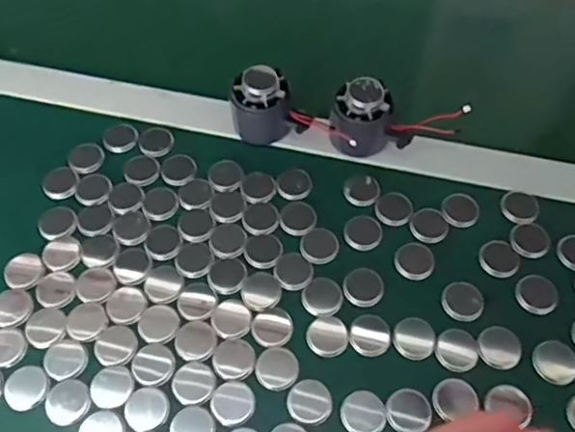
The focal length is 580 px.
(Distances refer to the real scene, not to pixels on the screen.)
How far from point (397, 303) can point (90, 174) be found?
28.7 cm

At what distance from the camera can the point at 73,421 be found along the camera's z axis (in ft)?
1.316

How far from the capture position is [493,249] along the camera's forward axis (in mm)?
464

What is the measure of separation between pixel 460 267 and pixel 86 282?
0.976 feet

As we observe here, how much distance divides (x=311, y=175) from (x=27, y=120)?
0.272 m

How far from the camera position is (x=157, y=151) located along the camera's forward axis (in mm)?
522

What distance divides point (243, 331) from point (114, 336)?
9.7 centimetres

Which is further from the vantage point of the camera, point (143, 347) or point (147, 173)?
point (147, 173)

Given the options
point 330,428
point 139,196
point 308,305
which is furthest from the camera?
point 139,196

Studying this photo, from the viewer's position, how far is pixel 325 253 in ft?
1.528

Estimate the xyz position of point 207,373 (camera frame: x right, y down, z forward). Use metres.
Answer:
(-0.057, 0.114, 0.416)

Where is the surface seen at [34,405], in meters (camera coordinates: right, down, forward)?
(-0.180, 0.135, 0.409)

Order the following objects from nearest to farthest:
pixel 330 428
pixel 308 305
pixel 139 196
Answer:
pixel 330 428
pixel 308 305
pixel 139 196

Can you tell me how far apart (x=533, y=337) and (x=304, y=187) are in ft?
0.710

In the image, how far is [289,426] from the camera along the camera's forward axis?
0.395 m

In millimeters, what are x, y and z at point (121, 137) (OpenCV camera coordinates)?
(-154, -73, 532)

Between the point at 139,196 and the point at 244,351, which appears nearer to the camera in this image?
the point at 244,351

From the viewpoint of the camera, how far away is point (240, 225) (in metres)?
0.480

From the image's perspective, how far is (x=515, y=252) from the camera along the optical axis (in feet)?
1.520

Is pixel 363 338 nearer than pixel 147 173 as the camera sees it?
Yes

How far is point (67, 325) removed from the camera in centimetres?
43.6

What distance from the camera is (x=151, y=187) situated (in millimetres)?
503

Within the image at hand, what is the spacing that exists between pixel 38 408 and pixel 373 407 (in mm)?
237
